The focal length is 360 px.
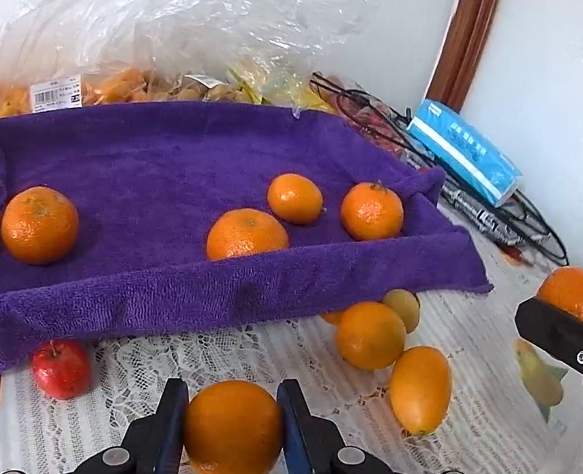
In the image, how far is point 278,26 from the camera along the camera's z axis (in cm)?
26.2

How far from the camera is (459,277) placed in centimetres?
25.1

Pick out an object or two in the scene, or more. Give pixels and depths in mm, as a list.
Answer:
- small yellowish fruit (404,305): 189 mm
- purple towel (151,175): 239 mm
- small red fruit (62,369): 103 mm

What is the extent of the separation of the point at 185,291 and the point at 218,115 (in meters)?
0.22

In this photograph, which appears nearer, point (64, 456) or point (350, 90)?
point (64, 456)

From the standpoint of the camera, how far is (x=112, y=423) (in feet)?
0.36

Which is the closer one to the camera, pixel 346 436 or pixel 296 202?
pixel 346 436

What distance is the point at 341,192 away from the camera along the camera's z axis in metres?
0.29

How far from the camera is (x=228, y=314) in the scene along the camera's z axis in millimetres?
150

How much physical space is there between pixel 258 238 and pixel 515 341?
21.9cm

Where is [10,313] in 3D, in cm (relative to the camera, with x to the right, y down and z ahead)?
(-10.0, 2.4, 9.5)

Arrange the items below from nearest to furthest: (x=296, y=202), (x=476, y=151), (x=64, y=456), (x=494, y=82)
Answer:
(x=64, y=456)
(x=296, y=202)
(x=476, y=151)
(x=494, y=82)

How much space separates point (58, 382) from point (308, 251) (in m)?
0.12

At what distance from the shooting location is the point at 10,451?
0.269 ft

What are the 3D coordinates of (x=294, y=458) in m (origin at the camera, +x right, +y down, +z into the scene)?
(0.003, 0.059, 0.082)

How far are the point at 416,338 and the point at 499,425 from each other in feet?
0.26

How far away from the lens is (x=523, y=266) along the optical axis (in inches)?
12.94

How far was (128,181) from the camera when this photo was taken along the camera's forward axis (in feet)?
0.74
